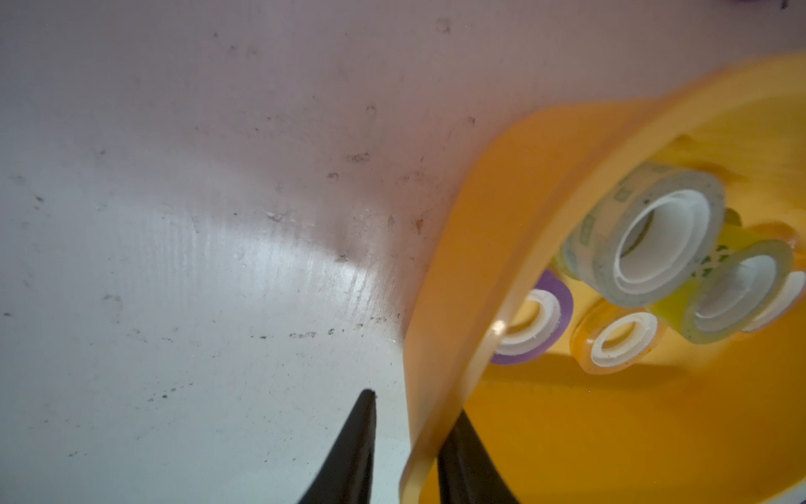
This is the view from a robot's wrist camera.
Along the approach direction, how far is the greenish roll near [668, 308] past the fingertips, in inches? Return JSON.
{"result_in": 1.4}
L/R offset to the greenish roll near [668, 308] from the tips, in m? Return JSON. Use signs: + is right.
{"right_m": 0.113}
